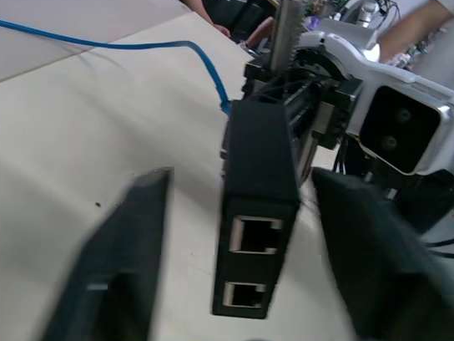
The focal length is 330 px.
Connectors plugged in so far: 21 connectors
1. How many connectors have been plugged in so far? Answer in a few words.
21 connectors
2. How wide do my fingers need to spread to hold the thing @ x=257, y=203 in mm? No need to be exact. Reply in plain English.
Side to side, the width of the thing @ x=257, y=203 is about 18 millimetres.
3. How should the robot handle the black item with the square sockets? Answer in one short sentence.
Grip it gently by its sides and avoid tugging on anything attached to it.
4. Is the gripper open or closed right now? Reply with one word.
Open
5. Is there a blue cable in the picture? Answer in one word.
Yes
